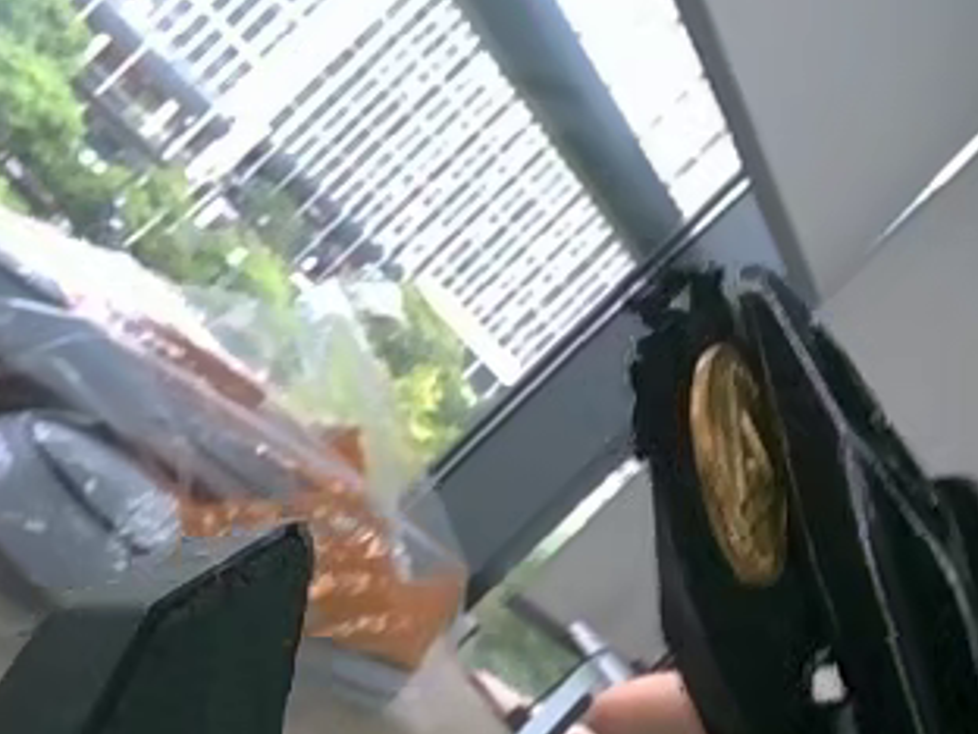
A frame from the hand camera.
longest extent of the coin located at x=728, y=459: 0.03 metres
